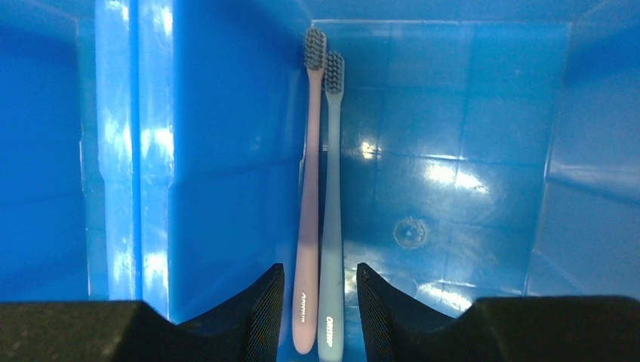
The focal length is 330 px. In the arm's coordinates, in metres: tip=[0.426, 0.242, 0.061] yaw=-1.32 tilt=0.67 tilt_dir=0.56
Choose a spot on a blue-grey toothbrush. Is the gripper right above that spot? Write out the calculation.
Blue-grey toothbrush: pixel (331, 219)
Going straight down, the gripper lands at: (333, 246)
Offset right in the picture ≈ -0.001 m
Offset up in the picture ≈ 0.015 m
Picture right, in the arm's axes = (cos(yaw), sin(yaw)) = (cos(-1.32), sin(-1.32)) = (0.248, -0.969)
Picture up, in the arm's axes = (-sin(yaw), cos(yaw)) = (0.969, 0.248)
Move = offset right × picture right + offset up × picture up = -0.001 × (0.248, -0.969) + 0.015 × (0.969, 0.248) = (0.014, 0.005) m
Target = tip + move = (0.426, 0.242) + (0.014, 0.005) = (0.440, 0.247) m
Distance to move = √(0.014² + 0.005²) = 0.015 m
Lined up (within 0.02 m)? 0.015 < 0.02, so yes
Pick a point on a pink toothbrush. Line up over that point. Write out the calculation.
Pink toothbrush: pixel (308, 219)
Going straight down, the gripper lands at: (333, 246)
Offset right in the picture ≈ -0.013 m
Offset up in the picture ≈ 0.016 m
Picture right, in the arm's axes = (cos(yaw), sin(yaw)) = (cos(-1.32), sin(-1.32)) = (0.248, -0.969)
Picture up, in the arm's axes = (-sin(yaw), cos(yaw)) = (0.969, 0.248)
Move = offset right × picture right + offset up × picture up = -0.013 × (0.248, -0.969) + 0.016 × (0.969, 0.248) = (0.012, 0.017) m
Target = tip + move = (0.426, 0.242) + (0.012, 0.017) = (0.438, 0.259) m
Distance to move = √(0.012² + 0.017²) = 0.021 m
Lined up already (within 0.02 m)? 0.021 ≥ 0.02, so no
